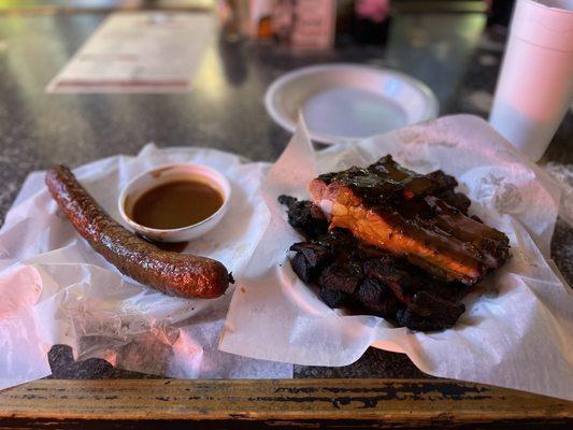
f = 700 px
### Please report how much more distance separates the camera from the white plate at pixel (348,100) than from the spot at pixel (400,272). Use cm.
Something like 26.2 centimetres.

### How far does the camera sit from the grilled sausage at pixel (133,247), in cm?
It's about 45.4 centimetres away.

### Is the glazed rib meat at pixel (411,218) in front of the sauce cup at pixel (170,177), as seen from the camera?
yes

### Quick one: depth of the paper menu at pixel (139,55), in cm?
The camera is 78.1 centimetres from the paper menu at pixel (139,55).

